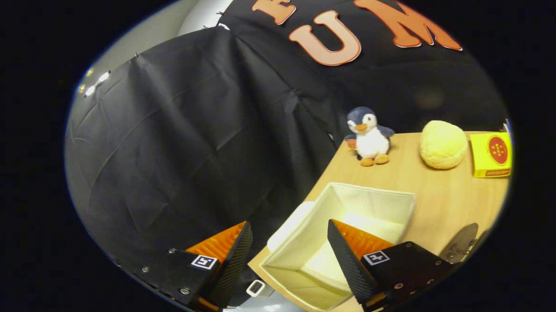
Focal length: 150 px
- the plush penguin at (x=369, y=137) range from camera: 17.5 inches
- the cream fabric storage box at (x=284, y=260) depth (from camera): 9.9 inches
- camera-to-spot at pixel (x=371, y=206) distance: 10.4 inches
- the spot at pixel (x=267, y=185) range from camera: 31.3 inches
- point-to-point distance the cream fabric storage box at (x=284, y=260)–the plush penguin at (x=369, y=137): 18.7 inches
- camera depth of the spot at pixel (x=231, y=142): 28.2 inches
